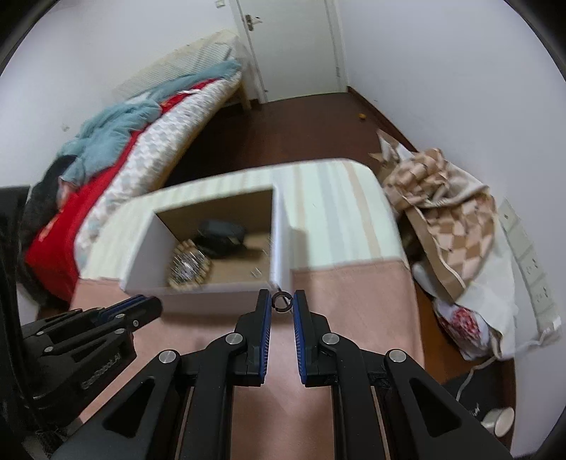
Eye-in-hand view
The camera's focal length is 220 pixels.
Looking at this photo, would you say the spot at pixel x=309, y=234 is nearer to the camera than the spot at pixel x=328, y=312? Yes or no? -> no
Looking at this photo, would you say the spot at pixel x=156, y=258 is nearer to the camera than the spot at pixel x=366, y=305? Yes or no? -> no
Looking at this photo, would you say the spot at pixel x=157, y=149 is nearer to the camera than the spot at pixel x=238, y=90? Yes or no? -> yes
